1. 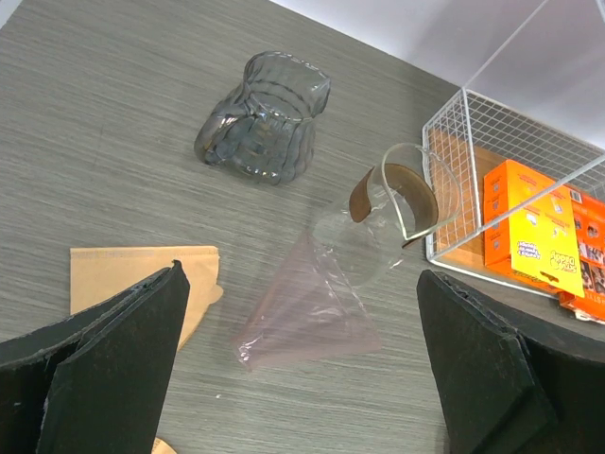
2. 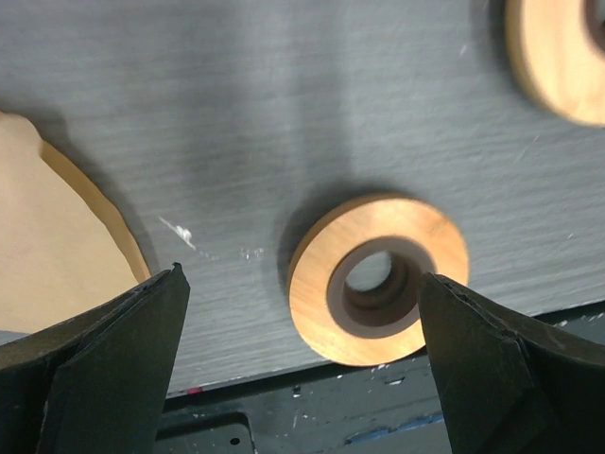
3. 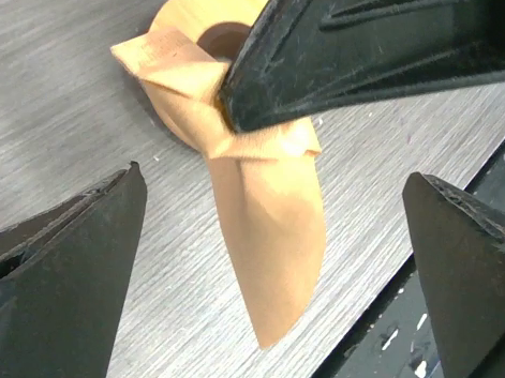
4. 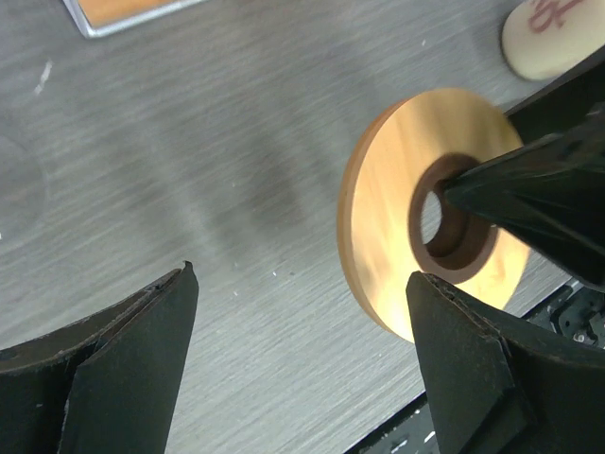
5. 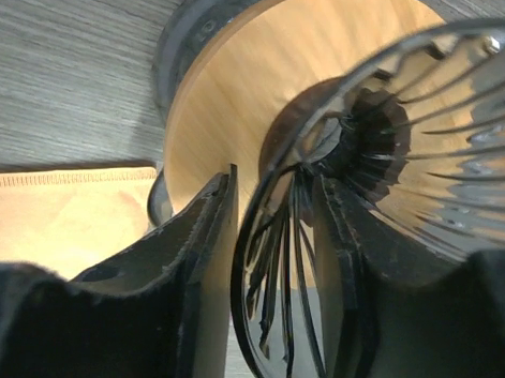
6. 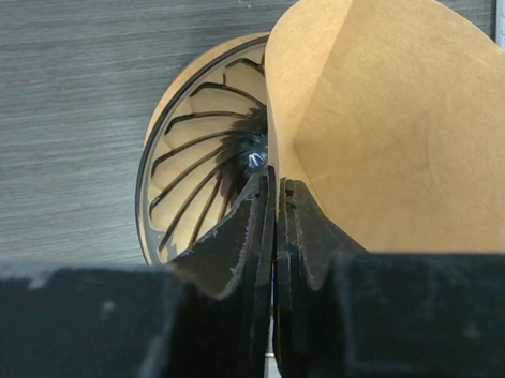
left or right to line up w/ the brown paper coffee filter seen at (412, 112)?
right
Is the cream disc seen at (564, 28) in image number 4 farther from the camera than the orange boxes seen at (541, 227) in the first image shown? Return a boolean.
False
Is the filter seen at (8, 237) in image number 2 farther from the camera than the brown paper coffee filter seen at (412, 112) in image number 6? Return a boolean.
True
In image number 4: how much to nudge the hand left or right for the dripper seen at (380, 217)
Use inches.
right: 1.2
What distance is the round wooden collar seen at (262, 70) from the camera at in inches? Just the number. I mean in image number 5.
5.7
